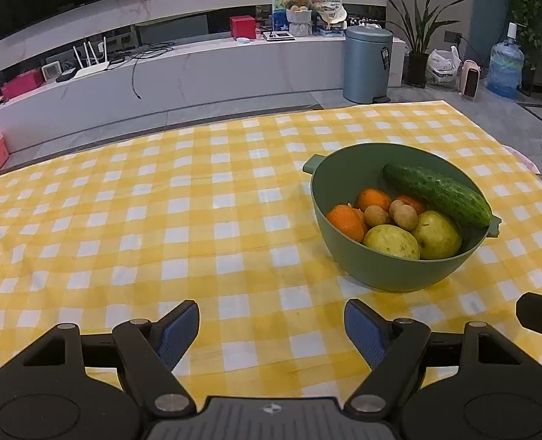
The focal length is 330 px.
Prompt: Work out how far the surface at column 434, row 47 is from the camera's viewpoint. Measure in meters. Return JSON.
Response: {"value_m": 1.957}

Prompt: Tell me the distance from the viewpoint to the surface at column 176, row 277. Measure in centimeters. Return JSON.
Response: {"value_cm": 35.4}

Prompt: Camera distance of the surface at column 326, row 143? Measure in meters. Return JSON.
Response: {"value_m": 0.554}

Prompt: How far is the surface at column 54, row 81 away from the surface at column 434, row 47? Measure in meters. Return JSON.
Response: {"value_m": 2.487}

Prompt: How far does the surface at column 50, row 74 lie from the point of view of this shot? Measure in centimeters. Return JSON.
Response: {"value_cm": 154.3}

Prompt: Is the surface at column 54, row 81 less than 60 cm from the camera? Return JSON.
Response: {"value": false}

